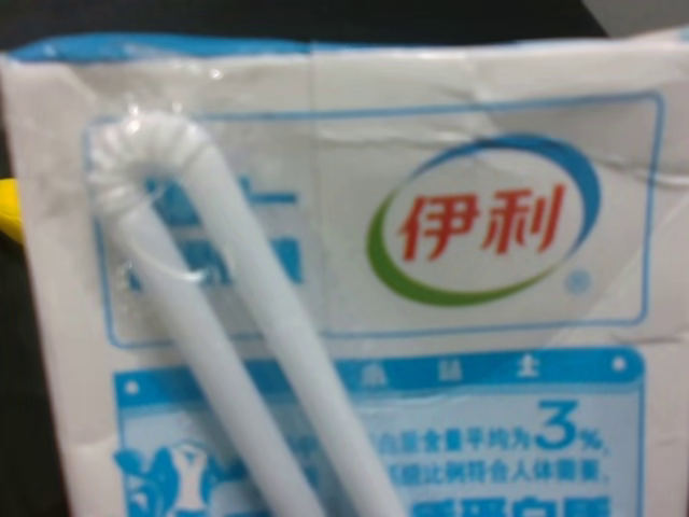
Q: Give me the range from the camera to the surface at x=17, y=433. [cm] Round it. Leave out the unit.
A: 30
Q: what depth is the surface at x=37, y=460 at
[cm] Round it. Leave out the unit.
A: 30
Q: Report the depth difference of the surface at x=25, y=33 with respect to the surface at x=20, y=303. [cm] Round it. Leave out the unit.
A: 5
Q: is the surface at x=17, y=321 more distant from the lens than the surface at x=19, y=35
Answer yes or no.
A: no
